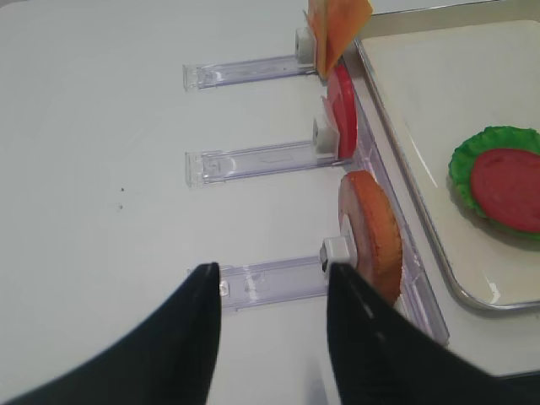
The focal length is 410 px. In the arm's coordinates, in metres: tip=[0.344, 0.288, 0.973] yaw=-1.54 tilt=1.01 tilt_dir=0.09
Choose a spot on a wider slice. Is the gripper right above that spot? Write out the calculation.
Wider slice: pixel (364, 202)
Where the gripper would land: (299, 400)
Offset right in the picture ~ 0.049 m
Offset up in the picture ~ 0.094 m
Picture right, in the arm's axes = (cos(yaw), sin(yaw)) = (cos(-1.54), sin(-1.54)) = (0.031, -1.000)
Picture up, in the arm's axes = (-sin(yaw), cos(yaw)) = (1.000, 0.031)
Move = offset right * picture right + offset up * picture up = 0.049 * (0.031, -1.000) + 0.094 * (1.000, 0.031) = (0.096, -0.046) m
Goal = tip + move = (0.344, 0.288) + (0.096, -0.046) = (0.440, 0.242) m
Distance to move = sqrt(0.096**2 + (-0.046)**2) = 0.106 m
Lined up (within 0.02 m)? 0.106 >= 0.02, so no
